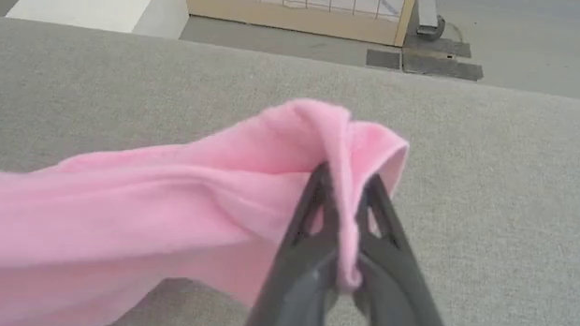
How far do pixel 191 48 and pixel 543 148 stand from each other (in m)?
0.34

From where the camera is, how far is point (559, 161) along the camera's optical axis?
1.243 ft

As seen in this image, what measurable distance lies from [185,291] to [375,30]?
2.571 ft

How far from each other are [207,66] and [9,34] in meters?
0.20

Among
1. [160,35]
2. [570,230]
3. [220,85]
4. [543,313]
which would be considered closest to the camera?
[543,313]

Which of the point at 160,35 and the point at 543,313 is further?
the point at 160,35

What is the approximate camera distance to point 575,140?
0.40 metres

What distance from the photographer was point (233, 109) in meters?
0.40

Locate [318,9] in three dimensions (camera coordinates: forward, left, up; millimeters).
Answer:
(945, -61, 319)

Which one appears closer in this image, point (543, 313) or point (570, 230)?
point (543, 313)

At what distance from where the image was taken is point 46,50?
44.4 centimetres

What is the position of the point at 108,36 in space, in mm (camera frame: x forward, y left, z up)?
(467, 179, 126)

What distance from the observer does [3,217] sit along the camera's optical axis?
16.7 cm

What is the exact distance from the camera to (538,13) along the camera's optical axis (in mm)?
1039

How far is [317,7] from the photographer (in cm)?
93.7

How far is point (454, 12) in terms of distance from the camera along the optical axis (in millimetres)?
1038

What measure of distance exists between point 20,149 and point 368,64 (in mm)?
706

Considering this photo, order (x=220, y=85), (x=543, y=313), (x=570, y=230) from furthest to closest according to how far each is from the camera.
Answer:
(x=220, y=85) > (x=570, y=230) > (x=543, y=313)

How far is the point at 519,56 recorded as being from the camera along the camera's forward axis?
96.0cm

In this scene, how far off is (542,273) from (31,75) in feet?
1.46

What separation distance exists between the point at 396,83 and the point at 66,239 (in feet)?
1.14

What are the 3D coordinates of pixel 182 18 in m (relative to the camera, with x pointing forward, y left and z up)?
(0.989, 0.226, 0.309)

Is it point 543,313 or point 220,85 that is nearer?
point 543,313
